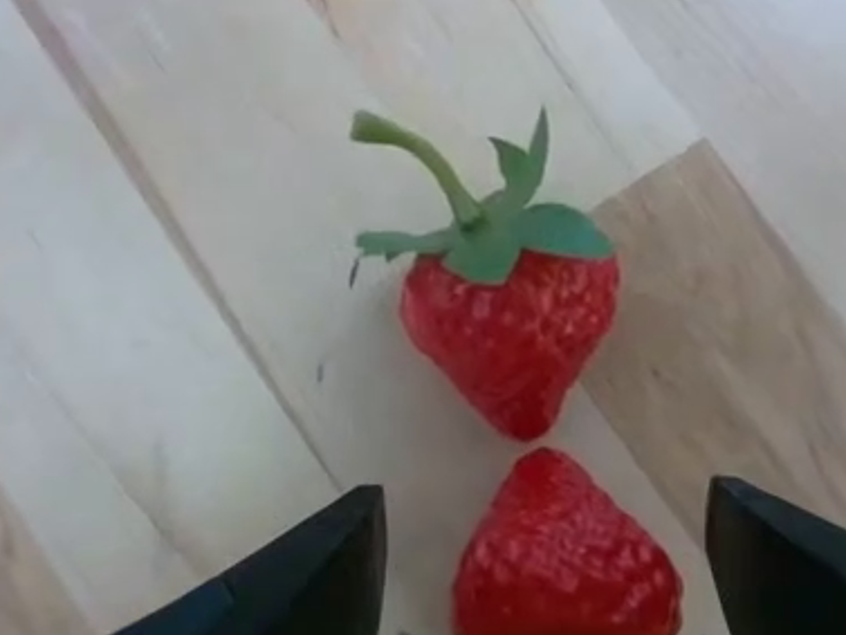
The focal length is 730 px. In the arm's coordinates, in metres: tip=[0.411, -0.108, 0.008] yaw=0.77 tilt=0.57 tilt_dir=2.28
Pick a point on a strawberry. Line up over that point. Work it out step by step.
Strawberry: at (564, 564)
Going straight down, the gripper lands at: (543, 513)
Offset right in the picture ≈ 0.000 m
Offset up in the picture ≈ -0.007 m
Picture right, in the arm's axes = (cos(yaw), sin(yaw)) = (cos(0.77), sin(0.77)) = (0.718, 0.696)
Picture up, in the arm's axes = (-sin(yaw), cos(yaw)) = (-0.696, 0.718)
Move = offset right × picture right + offset up × picture up = 0.000 × (0.718, 0.696) + (-0.007) × (-0.696, 0.718) = (0.005, -0.005) m
New position = tip + move = (0.411, -0.108) + (0.005, -0.005) = (0.416, -0.113) m
Distance to move = √(0.005² + (-0.005)²) = 0.007 m
Lined up to begin with (within 0.02 m)? 0.007 < 0.02, so yes
